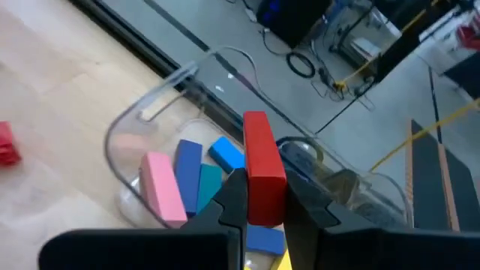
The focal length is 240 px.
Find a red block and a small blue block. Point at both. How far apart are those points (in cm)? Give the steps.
Red block: at (265, 171), depth ≈ 9.3 cm
Small blue block: at (229, 157), depth ≈ 27.5 cm
Difference across the image ≈ 2.5 cm
Depth difference = 27.5 - 9.3 = 18.2 cm
Distance = sqrt(difference across the image^2 + depth difference^2) = sqrt(2.5^2 + 18.2^2) = 18.4 cm
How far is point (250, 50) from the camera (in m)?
1.953
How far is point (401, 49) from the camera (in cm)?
242.2
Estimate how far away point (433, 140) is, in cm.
267.8
